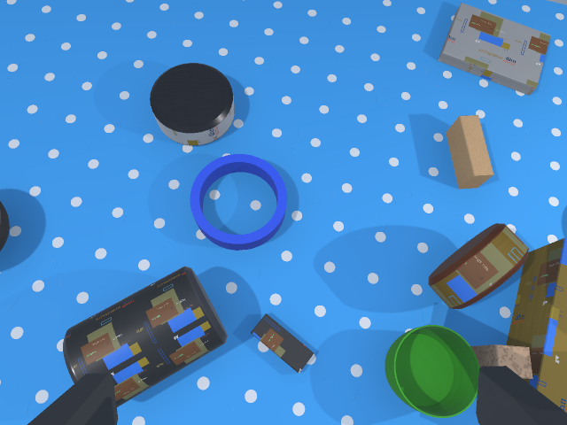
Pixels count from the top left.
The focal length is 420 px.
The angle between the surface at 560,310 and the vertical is 90 degrees.
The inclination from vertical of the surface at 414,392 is 90 degrees.
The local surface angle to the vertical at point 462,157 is 0 degrees.
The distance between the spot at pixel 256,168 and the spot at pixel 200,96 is 3.7 inches.
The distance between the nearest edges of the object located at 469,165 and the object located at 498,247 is 2.2 inches.
